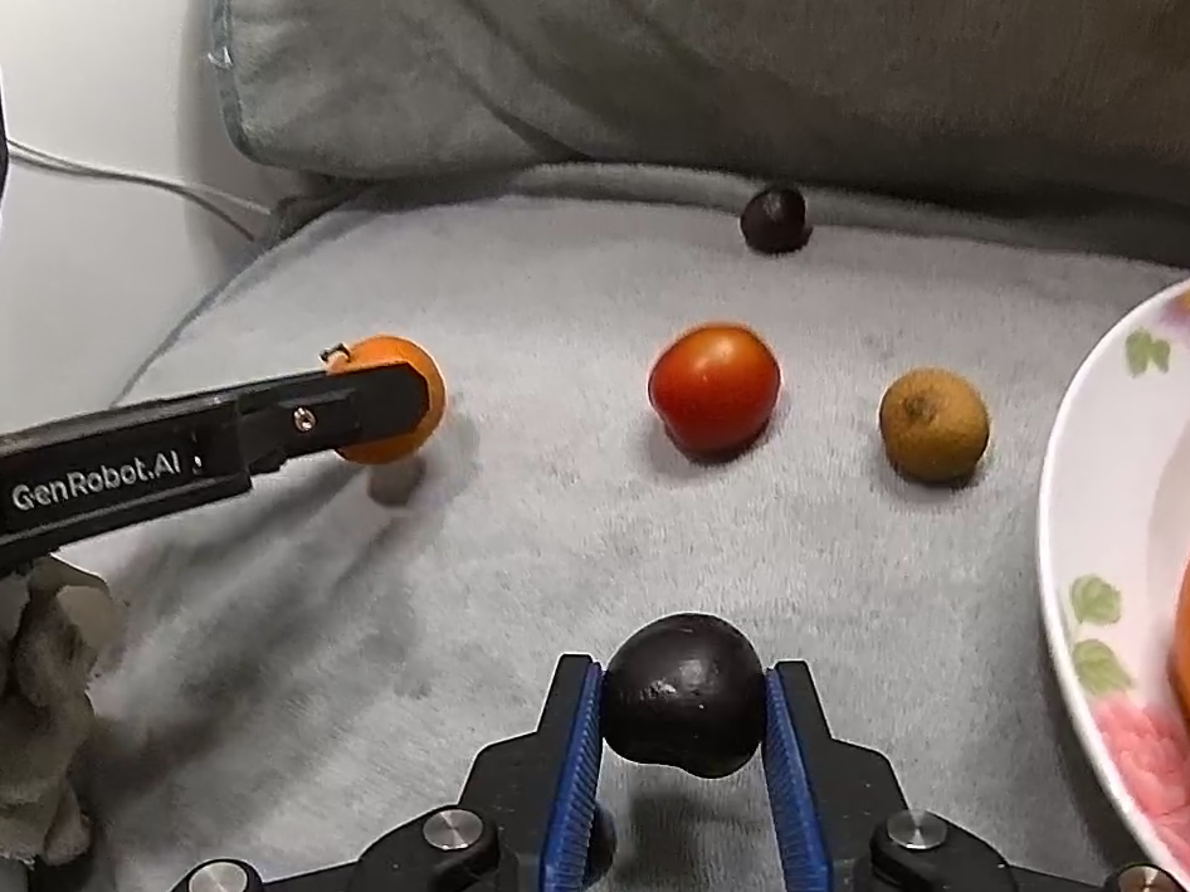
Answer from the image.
Prompt: To stop the tiny orange fruit at (385, 347) from being pushed sideways into the tomato at (713, 386), which side of the tiny orange fruit at (385, 347) should a stopper go on, left or right, as the camera sees it? Answer in JSON.
Response: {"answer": "right"}

Prompt: In Hebrew reading order, which of the tiny orange fruit at (385, 347) or the tomato at (713, 386) would be read first? Answer in JSON.
Response: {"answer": "the tomato"}

